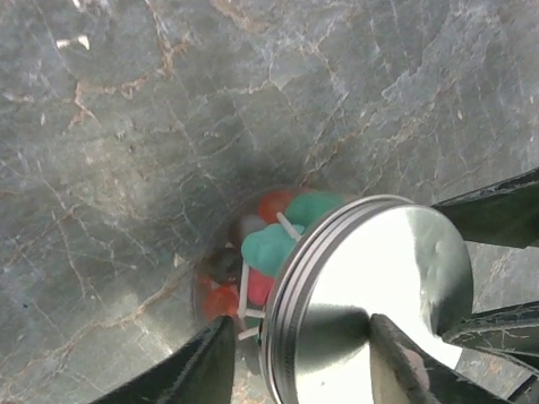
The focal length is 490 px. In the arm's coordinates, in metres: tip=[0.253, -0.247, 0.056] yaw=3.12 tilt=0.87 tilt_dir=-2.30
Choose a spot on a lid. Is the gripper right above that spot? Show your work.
Lid: pixel (384, 297)
Spot straight below the gripper: (299, 325)
Offset right in the picture ≈ 0.022 m
Offset up in the picture ≈ 0.007 m
Picture right, in the arm's axes = (cos(yaw), sin(yaw)) = (cos(3.12), sin(3.12)) = (-1.000, 0.022)
Picture up, in the arm's axes = (-sin(yaw), cos(yaw)) = (-0.022, -1.000)
Move = offset right × picture right + offset up × picture up = 0.022 × (-1.000, 0.022) + 0.007 × (-0.022, -1.000) = (-0.022, -0.007) m
Target = tip + move = (0.253, -0.247) + (-0.022, -0.007) = (0.231, -0.254) m
Distance to move = √((-0.022)² + (-0.007)²) = 0.023 m
Lined up (within 0.02 m)? 0.023 ≥ 0.02, so no
